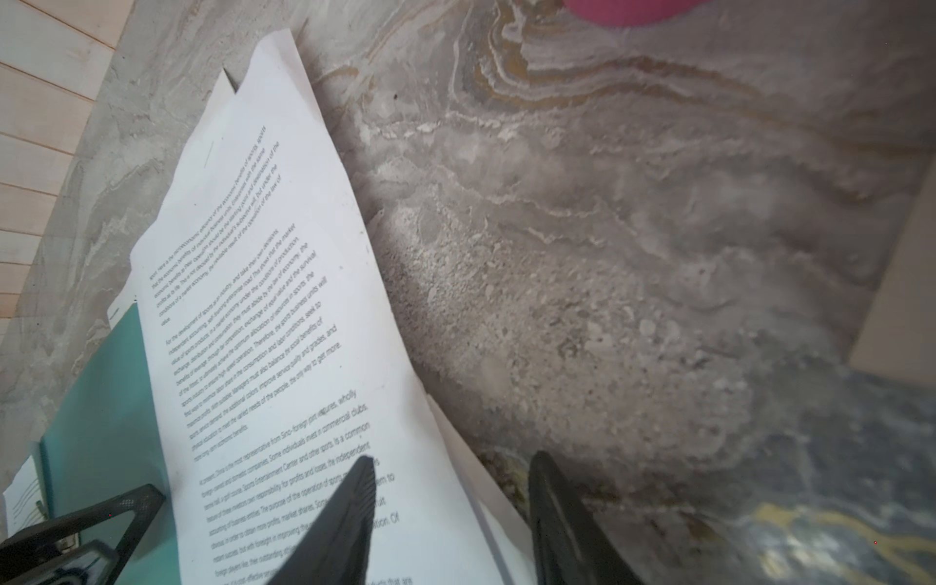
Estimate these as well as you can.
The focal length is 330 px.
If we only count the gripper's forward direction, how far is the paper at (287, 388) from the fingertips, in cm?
Approximately 5.4 cm.
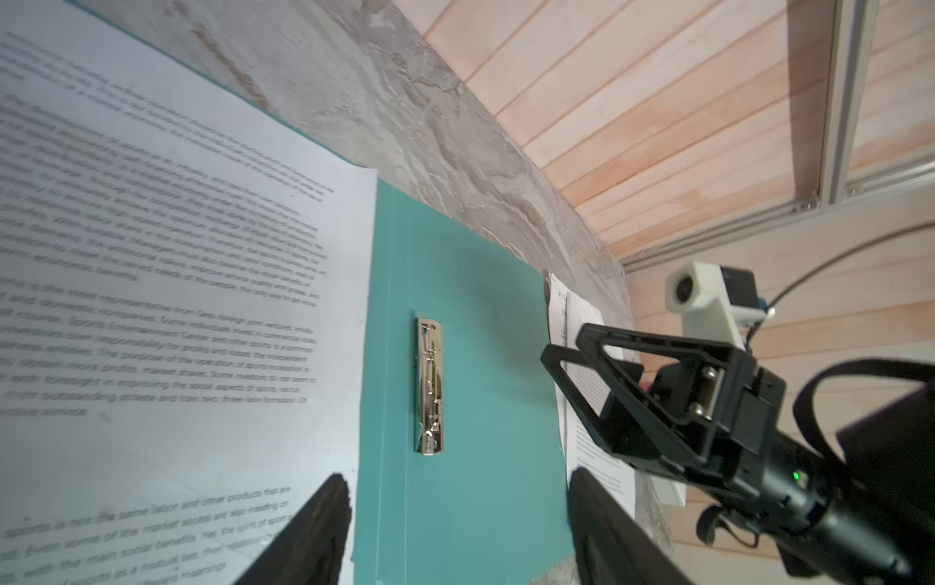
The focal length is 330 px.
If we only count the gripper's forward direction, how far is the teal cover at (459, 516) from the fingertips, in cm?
Approximately 9.6 cm.
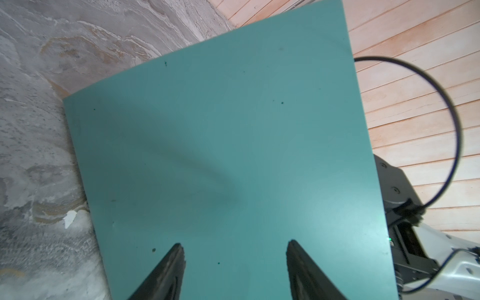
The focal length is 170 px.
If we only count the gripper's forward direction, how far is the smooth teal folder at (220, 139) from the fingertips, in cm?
Approximately 5.5 cm.
